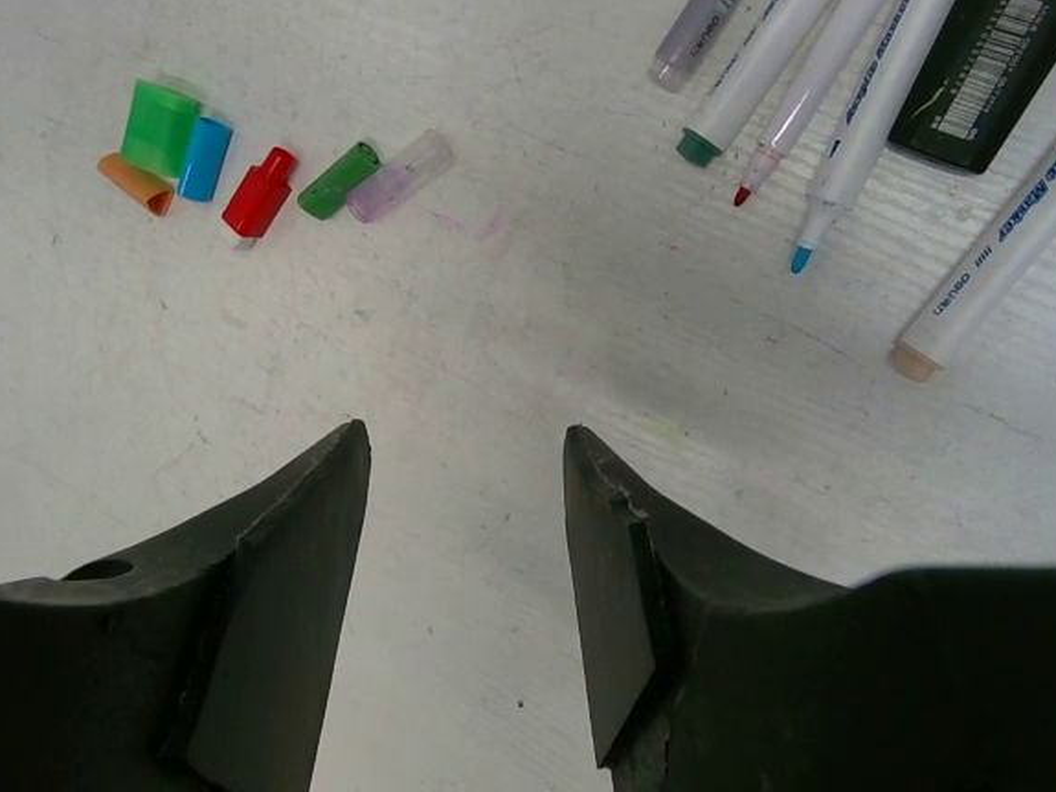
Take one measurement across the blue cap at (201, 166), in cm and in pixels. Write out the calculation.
True size ≈ 3.1 cm
Opposite edges: (192, 198), (216, 119)
Size in the image = √((216 - 192)² + (198 - 119)²) = 83 px
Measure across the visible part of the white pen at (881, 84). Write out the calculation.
True size ≈ 1.2 cm
Opposite edges: (863, 75), (906, 96)
Size in the image = √((906 - 863)² + (96 - 75)²) = 48 px
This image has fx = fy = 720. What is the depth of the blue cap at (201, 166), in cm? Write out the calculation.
Depth = focal length · true size / size in the image = 720 · 3.1 / 83 = 26.9 cm
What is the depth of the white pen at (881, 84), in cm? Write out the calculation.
Depth = focal length · true size / size in the image = 720 · 1.2 / 48 = 18.0 cm
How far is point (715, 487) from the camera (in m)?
0.222
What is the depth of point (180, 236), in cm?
28.8
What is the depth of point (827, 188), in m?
0.189
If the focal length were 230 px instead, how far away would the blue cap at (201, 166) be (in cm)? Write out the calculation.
Depth = focal length · true size / size in the image = 230 · 3.1 / 83 = 8.6 cm
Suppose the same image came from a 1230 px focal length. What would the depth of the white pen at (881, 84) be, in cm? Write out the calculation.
Depth = focal length · true size / size in the image = 1230 · 1.2 / 48 = 30.8 cm
